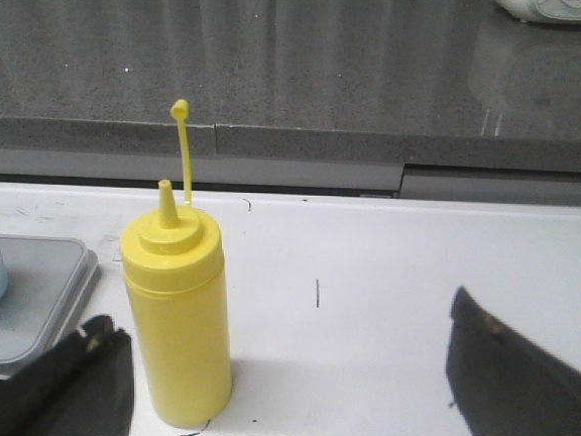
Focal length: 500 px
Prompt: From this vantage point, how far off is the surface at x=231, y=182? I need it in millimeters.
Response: Approx. 615 mm.

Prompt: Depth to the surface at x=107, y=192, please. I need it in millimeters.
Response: Approx. 607 mm.

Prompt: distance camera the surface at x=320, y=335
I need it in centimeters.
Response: Approx. 44.8 cm.

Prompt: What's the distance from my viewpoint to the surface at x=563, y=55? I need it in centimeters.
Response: Approx. 77.2 cm.

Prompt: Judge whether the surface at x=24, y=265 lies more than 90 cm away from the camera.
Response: No.

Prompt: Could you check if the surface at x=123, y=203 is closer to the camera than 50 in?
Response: Yes.

